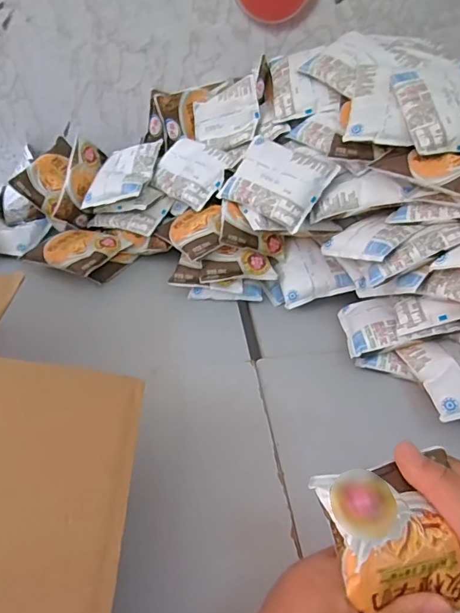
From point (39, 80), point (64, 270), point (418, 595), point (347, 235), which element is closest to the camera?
point (418, 595)

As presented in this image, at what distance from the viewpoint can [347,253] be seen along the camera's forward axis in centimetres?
54.0

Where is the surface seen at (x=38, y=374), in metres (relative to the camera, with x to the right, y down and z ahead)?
(-0.153, 0.054, 0.376)

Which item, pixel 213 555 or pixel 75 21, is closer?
pixel 213 555

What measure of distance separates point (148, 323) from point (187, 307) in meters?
0.056

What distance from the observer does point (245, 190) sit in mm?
583

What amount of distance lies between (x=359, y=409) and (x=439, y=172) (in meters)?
0.259

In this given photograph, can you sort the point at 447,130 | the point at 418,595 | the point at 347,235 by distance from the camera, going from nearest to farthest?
the point at 418,595 → the point at 447,130 → the point at 347,235

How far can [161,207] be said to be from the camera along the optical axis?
0.677 metres

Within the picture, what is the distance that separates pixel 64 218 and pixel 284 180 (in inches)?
12.66

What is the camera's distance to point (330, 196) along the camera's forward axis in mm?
564

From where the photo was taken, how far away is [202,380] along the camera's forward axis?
0.516 m

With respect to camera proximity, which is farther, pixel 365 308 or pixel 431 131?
pixel 365 308

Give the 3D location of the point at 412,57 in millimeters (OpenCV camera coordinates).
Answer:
(227, -311, 587)

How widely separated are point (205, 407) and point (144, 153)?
0.399 m

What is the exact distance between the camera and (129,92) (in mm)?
718

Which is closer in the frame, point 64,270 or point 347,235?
point 347,235

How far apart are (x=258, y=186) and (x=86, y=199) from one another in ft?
0.849

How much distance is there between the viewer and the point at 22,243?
27.22 inches

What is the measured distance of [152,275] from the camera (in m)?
0.654

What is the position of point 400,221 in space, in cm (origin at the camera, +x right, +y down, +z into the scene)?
(19.6, -9.7, 53.9)

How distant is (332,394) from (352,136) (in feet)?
0.951

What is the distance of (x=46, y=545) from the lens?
27.8 centimetres
